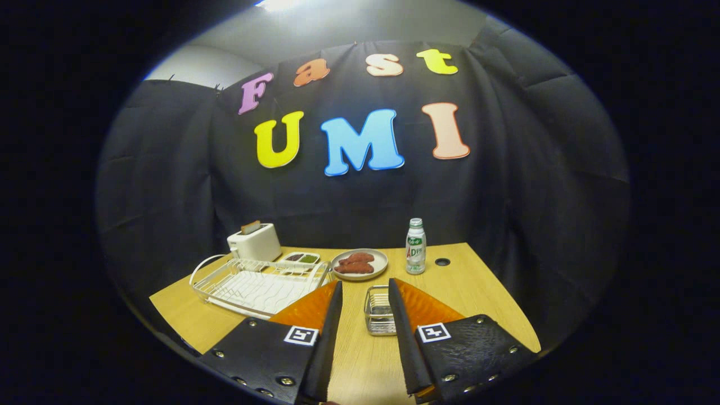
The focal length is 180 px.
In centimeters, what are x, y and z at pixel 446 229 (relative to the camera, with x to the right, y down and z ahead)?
(35.8, 9.8, 75.2)

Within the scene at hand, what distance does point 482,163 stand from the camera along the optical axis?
2.167 ft

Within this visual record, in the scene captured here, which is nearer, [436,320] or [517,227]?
[436,320]

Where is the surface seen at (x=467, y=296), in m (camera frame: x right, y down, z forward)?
(0.265, 0.258, 0.374)

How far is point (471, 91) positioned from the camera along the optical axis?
0.585m

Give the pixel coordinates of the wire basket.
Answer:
(378,310)

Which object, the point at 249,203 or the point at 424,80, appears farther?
the point at 249,203

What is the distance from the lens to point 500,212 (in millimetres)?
690

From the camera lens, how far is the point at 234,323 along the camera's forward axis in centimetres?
29.0

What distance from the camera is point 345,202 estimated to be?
0.815 m

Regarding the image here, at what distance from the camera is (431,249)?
2.451 ft

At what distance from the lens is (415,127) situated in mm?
691

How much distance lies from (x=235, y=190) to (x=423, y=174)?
1.008 meters

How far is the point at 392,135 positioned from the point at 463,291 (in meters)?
0.704

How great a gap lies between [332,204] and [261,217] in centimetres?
43.0

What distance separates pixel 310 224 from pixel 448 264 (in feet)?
2.105

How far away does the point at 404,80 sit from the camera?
64.6cm

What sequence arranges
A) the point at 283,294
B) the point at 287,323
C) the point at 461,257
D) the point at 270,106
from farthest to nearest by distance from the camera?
1. the point at 270,106
2. the point at 461,257
3. the point at 283,294
4. the point at 287,323
